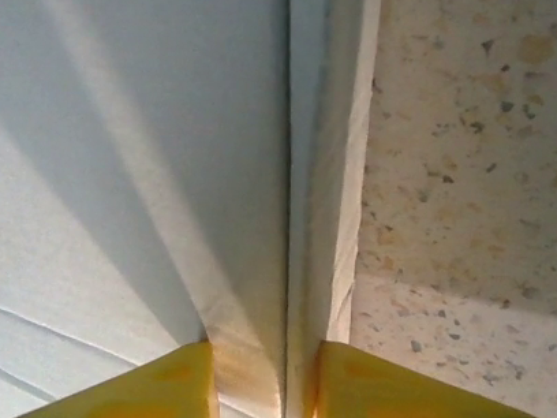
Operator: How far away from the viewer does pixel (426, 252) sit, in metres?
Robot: Approximately 0.098m.
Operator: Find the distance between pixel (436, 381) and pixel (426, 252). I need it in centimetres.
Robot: Approximately 2.7cm.
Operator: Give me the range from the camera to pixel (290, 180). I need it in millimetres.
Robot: Approximately 90mm.
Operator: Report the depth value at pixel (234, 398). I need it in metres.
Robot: Approximately 0.130m.
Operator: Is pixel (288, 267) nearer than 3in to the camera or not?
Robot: No.
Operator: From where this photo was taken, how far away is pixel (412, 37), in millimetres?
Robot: Approximately 78mm.
